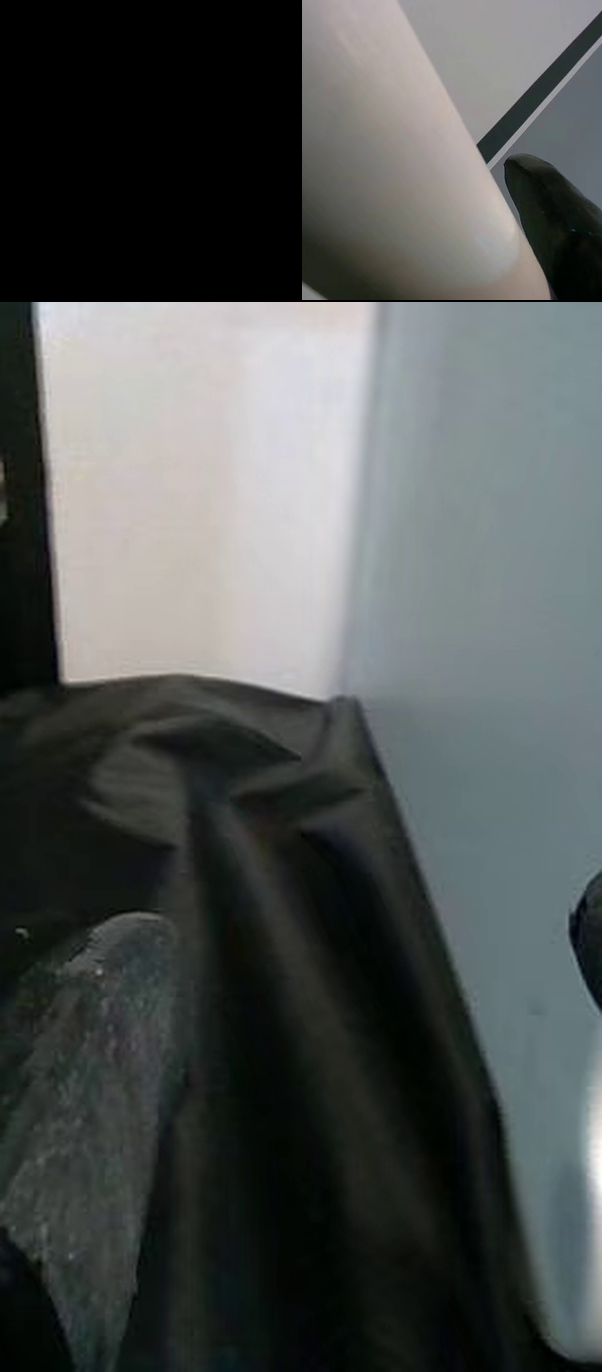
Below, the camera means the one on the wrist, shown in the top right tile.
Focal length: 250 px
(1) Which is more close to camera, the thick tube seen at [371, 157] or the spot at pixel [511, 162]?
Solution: Comparing how far the thick tube seen at [371, 157] and the spot at pixel [511, 162] are from the camera, the nearer is the thick tube seen at [371, 157].
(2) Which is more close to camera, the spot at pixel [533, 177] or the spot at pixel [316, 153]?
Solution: Comparing how far the spot at pixel [533, 177] and the spot at pixel [316, 153] are from the camera, the nearer is the spot at pixel [316, 153].
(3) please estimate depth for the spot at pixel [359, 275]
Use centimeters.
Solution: From the lens, the spot at pixel [359, 275] is about 6 cm away.
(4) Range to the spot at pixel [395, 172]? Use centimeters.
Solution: In camera coordinates, the spot at pixel [395, 172] has a depth of 5 cm.
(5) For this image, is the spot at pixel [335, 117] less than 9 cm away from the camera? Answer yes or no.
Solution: yes
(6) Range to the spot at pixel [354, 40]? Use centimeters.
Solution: The distance between the lens and the spot at pixel [354, 40] is 5 cm.
